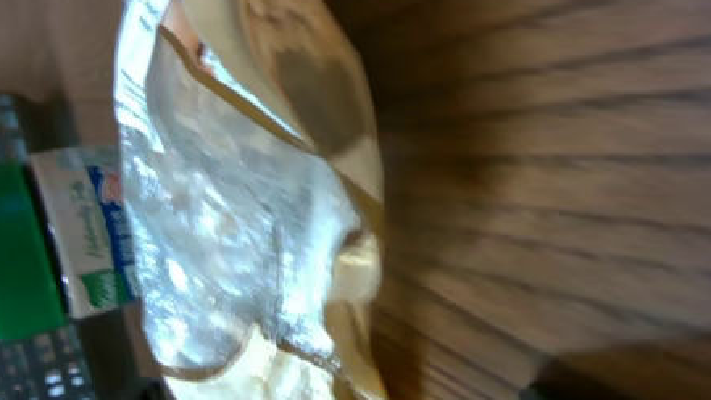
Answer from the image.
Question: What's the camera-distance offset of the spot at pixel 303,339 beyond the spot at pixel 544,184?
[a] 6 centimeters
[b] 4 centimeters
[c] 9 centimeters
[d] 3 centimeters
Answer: [a]

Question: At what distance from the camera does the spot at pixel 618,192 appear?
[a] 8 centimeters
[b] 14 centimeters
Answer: [a]

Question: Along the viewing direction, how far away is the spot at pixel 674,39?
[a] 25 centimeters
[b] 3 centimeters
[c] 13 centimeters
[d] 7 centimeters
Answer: [d]

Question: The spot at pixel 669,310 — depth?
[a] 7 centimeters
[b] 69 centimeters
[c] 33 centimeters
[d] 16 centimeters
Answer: [a]

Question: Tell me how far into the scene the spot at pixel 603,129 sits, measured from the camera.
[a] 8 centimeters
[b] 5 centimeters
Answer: [a]

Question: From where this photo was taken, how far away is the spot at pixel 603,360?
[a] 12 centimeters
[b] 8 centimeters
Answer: [b]

